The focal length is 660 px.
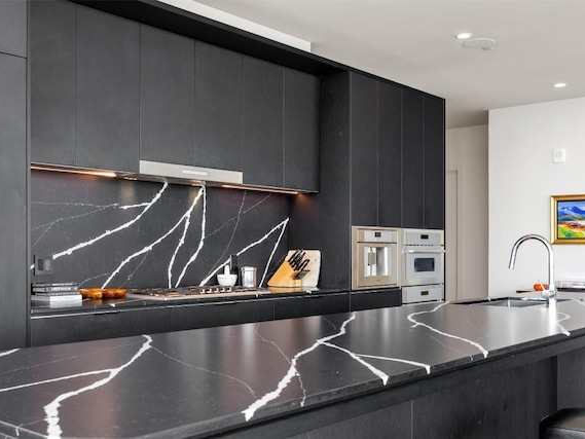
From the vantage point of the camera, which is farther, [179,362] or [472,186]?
[472,186]

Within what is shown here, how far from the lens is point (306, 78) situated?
198 inches

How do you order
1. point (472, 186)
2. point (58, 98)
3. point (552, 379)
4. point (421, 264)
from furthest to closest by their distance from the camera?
point (472, 186) > point (421, 264) > point (58, 98) > point (552, 379)

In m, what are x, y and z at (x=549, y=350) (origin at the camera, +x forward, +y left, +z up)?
(2.18, -0.86, -0.43)

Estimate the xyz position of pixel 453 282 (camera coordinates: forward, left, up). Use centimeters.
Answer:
(817, -200, -78)

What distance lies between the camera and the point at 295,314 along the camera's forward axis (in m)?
4.48

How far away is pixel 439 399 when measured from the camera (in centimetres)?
205

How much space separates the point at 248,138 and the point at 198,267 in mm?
966

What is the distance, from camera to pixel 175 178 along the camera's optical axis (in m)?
4.10

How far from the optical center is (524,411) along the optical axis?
2.56 m

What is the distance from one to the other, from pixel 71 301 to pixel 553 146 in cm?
507

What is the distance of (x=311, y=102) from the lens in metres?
5.06

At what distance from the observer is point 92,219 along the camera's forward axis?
4.00 m

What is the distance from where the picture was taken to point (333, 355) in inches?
67.0

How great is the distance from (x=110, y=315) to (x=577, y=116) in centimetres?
507

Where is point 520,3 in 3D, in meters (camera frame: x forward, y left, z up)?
(4.01, -1.39, 1.32)

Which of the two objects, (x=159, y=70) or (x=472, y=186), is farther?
(x=472, y=186)

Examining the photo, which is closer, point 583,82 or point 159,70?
point 159,70

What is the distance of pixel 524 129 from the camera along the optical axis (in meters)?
6.83

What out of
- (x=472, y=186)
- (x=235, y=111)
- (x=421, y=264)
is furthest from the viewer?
(x=472, y=186)

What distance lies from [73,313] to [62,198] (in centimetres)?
89

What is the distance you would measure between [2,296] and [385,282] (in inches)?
124

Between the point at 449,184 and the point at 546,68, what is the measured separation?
2.91 metres
